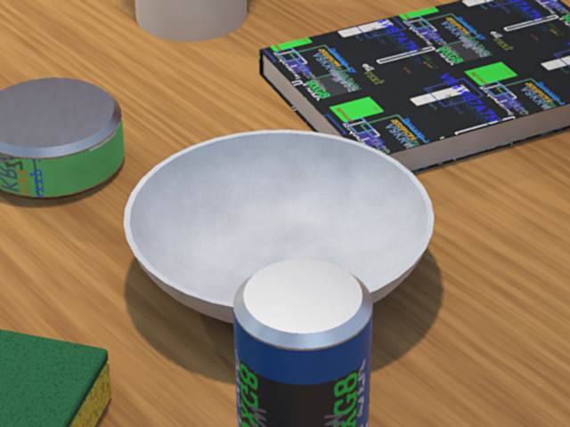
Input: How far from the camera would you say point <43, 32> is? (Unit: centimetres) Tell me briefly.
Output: 101.6 cm.
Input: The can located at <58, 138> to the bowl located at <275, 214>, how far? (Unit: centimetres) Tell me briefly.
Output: Best guess: 13.0 cm.
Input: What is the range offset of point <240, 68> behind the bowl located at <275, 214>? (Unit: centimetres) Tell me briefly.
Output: Around 14.1 cm deeper.
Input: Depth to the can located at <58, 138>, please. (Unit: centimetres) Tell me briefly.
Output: 84.4 cm from the camera.
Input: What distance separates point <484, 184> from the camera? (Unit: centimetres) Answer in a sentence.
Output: Point <484, 184> sits about 86.6 cm away.
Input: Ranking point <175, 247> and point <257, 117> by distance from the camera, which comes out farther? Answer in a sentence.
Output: Point <257, 117> is farther.
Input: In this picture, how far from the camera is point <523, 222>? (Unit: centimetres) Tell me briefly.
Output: Maybe 83.5 cm.
